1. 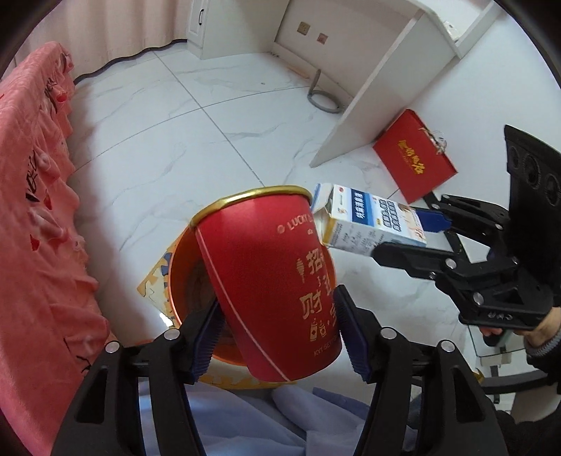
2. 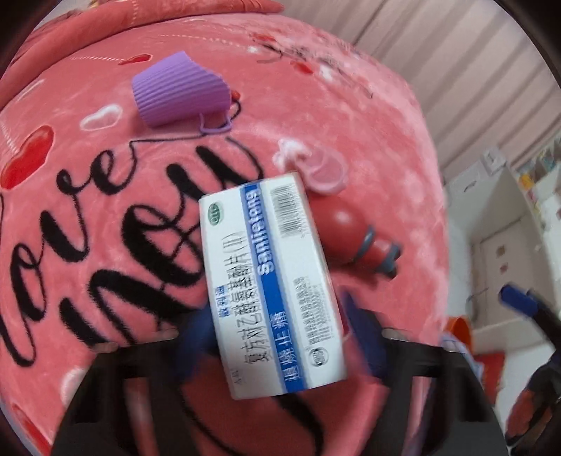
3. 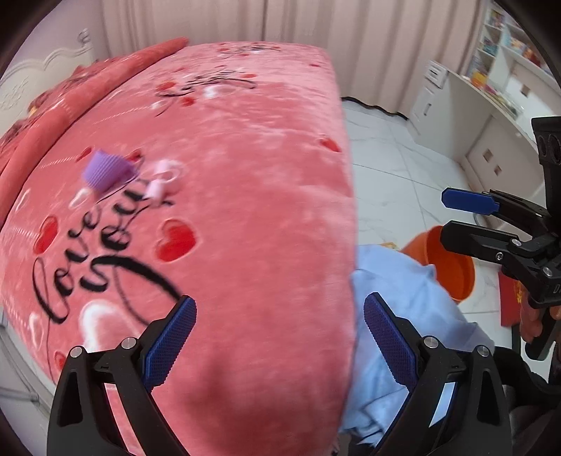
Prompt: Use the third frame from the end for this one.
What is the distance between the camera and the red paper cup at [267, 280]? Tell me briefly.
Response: It's about 3.0 inches away.

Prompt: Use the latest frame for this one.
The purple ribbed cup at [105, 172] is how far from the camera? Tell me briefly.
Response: It's 9.1 inches away.

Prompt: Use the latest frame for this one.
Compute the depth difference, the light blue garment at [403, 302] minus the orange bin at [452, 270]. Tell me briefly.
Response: Just about -11.7 inches.

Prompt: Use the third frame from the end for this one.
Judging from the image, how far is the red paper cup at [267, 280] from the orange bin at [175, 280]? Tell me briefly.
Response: Estimated: 7.7 inches.

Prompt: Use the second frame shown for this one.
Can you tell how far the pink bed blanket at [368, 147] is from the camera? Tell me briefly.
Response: It's 8.9 inches away.

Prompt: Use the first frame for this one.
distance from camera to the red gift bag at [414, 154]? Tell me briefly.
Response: The red gift bag at [414, 154] sits about 30.4 inches away.

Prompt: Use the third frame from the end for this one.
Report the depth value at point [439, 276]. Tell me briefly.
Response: Roughly 3.9 inches.

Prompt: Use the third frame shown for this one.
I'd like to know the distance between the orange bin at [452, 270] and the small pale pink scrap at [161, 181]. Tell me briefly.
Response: It's about 29.7 inches.

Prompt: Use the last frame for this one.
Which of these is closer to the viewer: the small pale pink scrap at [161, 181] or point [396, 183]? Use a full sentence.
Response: The closer one is the small pale pink scrap at [161, 181].

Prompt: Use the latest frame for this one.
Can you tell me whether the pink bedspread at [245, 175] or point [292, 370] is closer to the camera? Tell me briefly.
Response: Closer: point [292, 370]

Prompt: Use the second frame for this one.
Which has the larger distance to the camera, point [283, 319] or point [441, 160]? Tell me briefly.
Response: My answer is point [441, 160].

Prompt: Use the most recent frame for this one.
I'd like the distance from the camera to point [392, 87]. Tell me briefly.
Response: It's about 50.8 inches away.

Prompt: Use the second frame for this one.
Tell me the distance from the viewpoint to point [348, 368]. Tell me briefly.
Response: Somewhere near 3.3 inches.

